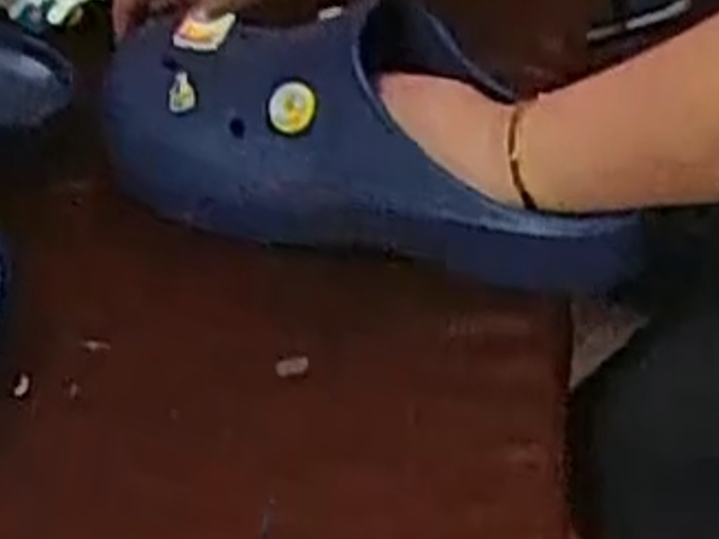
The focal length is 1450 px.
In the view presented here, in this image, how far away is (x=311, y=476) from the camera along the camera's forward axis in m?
0.646

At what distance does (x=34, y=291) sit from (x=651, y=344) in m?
0.325

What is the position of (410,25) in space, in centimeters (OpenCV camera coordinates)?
(2.7, -12.8, 76.7)

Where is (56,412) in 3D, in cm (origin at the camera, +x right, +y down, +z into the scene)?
(-14.2, 6.7, 68.2)

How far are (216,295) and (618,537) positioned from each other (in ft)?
1.049

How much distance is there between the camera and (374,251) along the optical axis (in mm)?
742

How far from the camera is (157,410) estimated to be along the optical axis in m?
0.682

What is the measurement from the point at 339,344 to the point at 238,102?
0.456 feet

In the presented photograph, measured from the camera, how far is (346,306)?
28.55 inches

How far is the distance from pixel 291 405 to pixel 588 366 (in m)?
0.195

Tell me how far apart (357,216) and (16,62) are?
0.246 meters

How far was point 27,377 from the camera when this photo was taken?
692 millimetres

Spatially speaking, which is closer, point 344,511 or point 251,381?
point 344,511

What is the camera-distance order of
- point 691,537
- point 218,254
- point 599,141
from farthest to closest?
point 691,537 → point 218,254 → point 599,141

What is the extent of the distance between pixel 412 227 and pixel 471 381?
92 mm

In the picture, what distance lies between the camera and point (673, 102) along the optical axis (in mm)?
649

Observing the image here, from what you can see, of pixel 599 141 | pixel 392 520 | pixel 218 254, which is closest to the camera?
pixel 392 520

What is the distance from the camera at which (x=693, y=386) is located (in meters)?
0.803

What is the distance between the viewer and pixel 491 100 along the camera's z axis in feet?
2.443

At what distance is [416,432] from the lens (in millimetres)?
664

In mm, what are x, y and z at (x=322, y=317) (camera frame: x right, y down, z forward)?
(-18, 24, 720)

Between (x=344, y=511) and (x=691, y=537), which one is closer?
(x=344, y=511)
